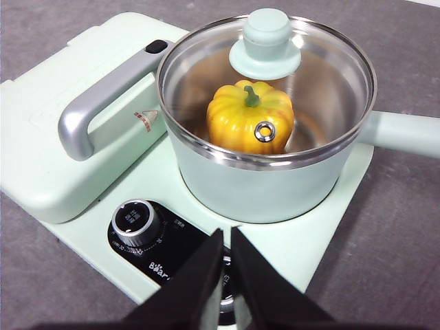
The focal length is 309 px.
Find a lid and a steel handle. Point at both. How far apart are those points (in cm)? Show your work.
Lid: pixel (266, 89), depth ≈ 28.0 cm
Steel handle: pixel (86, 117), depth ≈ 24.4 cm
Offset in the image plane ≈ 15.0 cm
Depth offset = 28.0 − 24.4 = 3.6 cm
Distance = √(offset in the image plane² + depth offset²) = √(15.0² + 3.6²) = 15.4 cm
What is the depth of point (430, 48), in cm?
47.8
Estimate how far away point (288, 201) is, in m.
0.233
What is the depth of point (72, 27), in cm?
56.2
